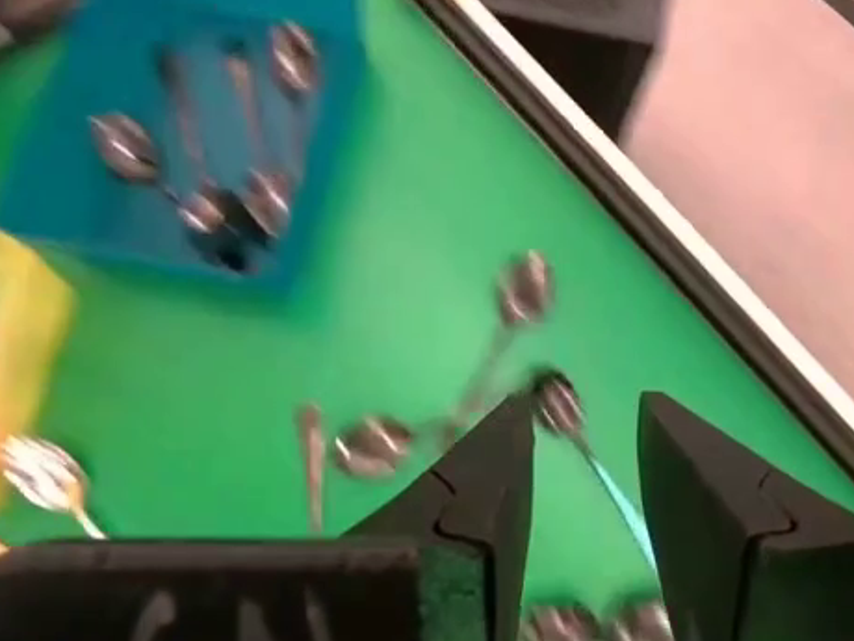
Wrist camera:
Q: If the image were flipped left-to-right, on which side of the shiny spoon at (570, 621) would the all-metal spoon at (41, 470) be, left or right?
A: Right.
Q: In the camera image, if the gripper moves a little to the right, is it moving toward or away from the all-metal spoon at (41, 470)?
A: Away from.
Q: Scanning this photo from top to bottom, which of the all-metal spoon at (41, 470) or the shiny spoon at (570, 621) do you reach last?
A: The shiny spoon.
Q: Would the horizontal pixel coordinate of the centre be smaller than that of the shiny spoon at (570, 621)?
A: Yes.
